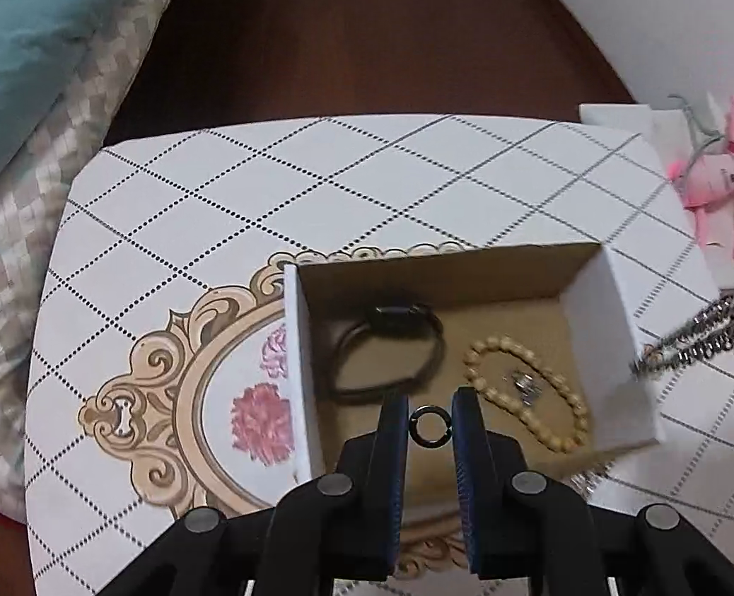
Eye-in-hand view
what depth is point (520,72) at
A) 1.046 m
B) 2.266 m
A
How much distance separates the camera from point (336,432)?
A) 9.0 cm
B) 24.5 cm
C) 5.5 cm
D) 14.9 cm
B
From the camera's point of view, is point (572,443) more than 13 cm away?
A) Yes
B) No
A
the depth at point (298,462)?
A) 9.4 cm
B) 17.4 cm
B
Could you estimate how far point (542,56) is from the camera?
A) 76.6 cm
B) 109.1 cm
B
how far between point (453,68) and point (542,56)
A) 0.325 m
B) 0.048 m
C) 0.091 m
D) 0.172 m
A
